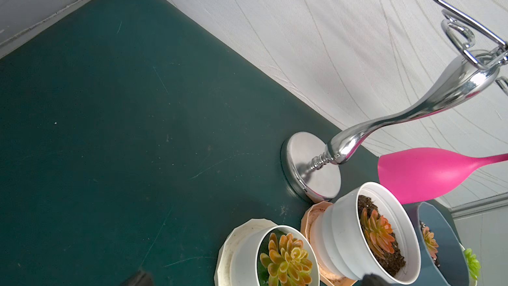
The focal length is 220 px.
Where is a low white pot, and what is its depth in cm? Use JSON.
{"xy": [343, 252], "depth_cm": 29.5}
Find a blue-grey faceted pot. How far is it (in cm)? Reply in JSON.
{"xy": [430, 282], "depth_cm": 33.4}
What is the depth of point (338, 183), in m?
0.452
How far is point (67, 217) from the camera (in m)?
0.221
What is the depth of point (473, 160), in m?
0.295
